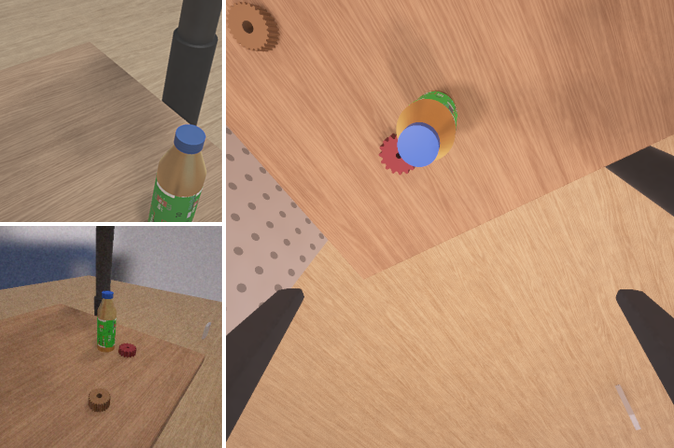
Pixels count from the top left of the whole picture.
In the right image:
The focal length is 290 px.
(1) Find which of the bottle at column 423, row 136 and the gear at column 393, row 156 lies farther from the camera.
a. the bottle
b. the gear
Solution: b
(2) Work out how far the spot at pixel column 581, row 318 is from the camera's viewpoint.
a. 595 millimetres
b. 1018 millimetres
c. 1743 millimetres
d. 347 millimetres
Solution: c
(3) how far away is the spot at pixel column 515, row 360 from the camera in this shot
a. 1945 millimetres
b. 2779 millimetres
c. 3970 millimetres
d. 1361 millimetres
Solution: a
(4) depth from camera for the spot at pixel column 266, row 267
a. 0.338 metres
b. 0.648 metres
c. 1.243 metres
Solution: b
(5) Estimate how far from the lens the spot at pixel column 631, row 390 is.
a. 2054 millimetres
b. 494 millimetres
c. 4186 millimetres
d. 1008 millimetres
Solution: a
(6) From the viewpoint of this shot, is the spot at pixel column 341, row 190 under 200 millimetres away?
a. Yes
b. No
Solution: b
